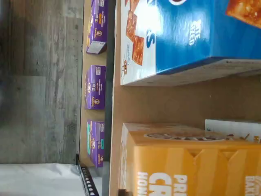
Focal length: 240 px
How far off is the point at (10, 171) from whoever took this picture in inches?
35
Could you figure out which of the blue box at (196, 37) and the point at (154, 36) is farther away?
point at (154, 36)
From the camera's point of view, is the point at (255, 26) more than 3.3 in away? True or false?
true
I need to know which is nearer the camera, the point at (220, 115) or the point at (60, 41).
point at (220, 115)
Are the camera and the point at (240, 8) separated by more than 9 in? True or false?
false
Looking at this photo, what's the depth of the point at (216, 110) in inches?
14
